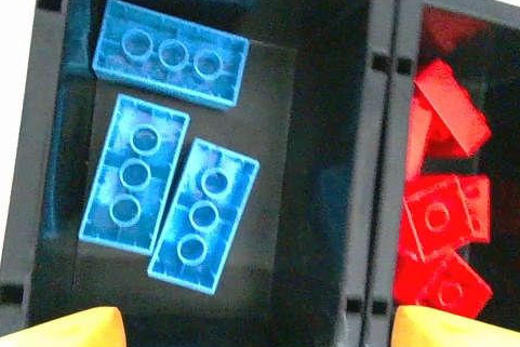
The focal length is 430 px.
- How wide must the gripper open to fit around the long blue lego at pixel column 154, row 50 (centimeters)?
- 3.3 centimeters
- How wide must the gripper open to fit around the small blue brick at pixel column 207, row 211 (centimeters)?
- 3.1 centimeters
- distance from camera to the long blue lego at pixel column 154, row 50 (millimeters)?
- 190 millimeters
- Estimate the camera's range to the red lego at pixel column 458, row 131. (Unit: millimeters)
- 213 millimeters
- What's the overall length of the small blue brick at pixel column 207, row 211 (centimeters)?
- 6.3 centimeters
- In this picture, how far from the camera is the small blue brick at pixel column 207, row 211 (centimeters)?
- 19.3 centimeters
